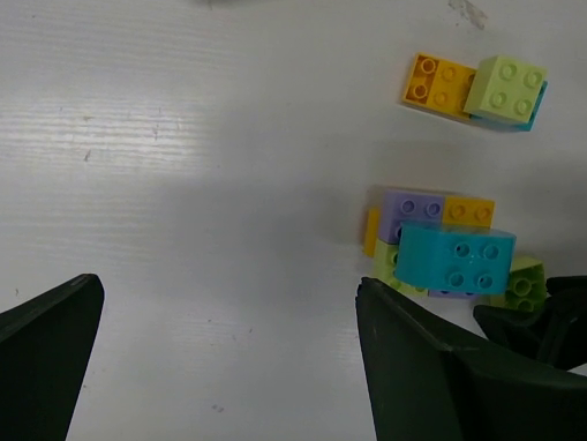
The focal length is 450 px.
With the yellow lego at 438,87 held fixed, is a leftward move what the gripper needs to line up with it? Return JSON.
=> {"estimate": false}
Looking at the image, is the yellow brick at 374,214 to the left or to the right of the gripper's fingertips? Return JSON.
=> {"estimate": "right"}
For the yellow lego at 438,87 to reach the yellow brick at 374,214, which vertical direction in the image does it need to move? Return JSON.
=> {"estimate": "down"}
